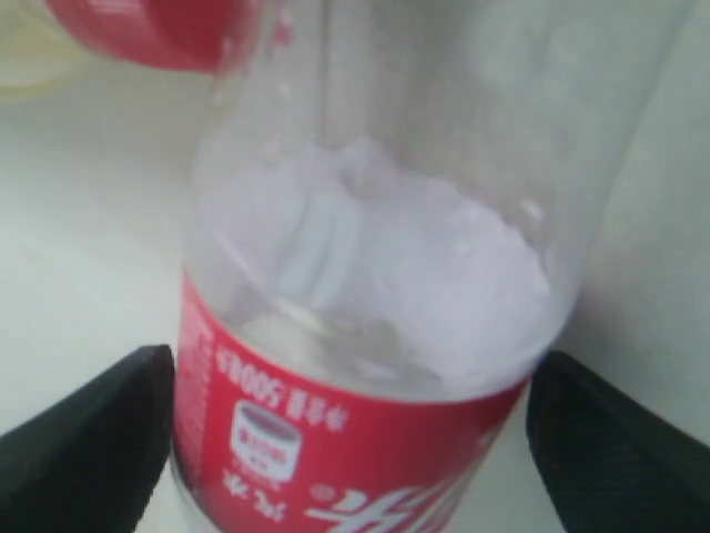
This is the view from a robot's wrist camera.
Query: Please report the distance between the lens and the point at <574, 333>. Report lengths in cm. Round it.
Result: It's about 12 cm away.
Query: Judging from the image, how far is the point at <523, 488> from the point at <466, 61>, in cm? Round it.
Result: roughly 12 cm
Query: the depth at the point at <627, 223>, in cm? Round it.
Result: About 11 cm from the camera.
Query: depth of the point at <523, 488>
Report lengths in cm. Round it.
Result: Roughly 15 cm.
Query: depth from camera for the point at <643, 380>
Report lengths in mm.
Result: The point at <643, 380> sits about 123 mm away.
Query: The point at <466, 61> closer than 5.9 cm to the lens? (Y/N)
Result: N
